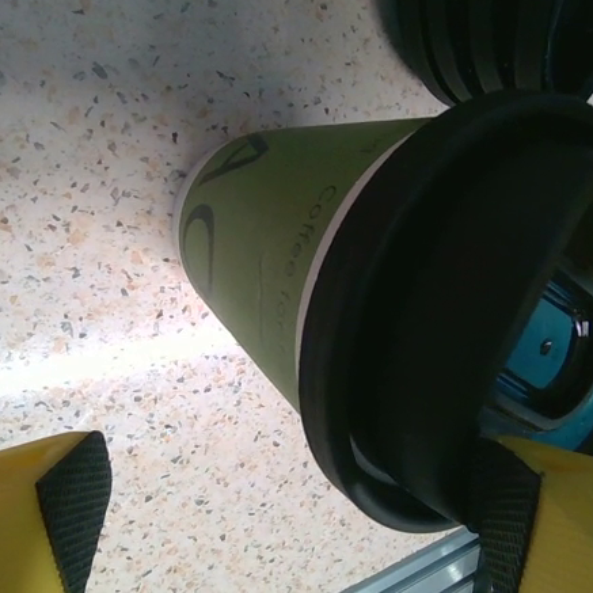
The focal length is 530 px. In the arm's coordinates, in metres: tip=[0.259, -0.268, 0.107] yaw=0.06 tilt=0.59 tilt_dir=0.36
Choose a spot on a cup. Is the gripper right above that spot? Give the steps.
Cup: pixel (253, 240)
Going straight down, the gripper lands at: (126, 293)
Error right in the image ≈ 0.010 m
Error up in the image ≈ 0.032 m
Image right, in the arm's axes = (cos(yaw), sin(yaw)) = (cos(0.06), sin(0.06)) = (0.998, 0.060)
Image up, in the arm's axes = (-sin(yaw), cos(yaw)) = (-0.060, 0.998)
Move = error right × image right + error up × image up = 0.010 × (0.998, 0.060) + 0.032 × (-0.060, 0.998) = (0.008, 0.033) m
Target = tip + move = (0.259, -0.268) + (0.008, 0.033) = (0.267, -0.235) m
Length of the move = √(0.008² + 0.033²) = 0.034 m
Lined up (within 0.02 m)? 0.034 ≥ 0.02, so no
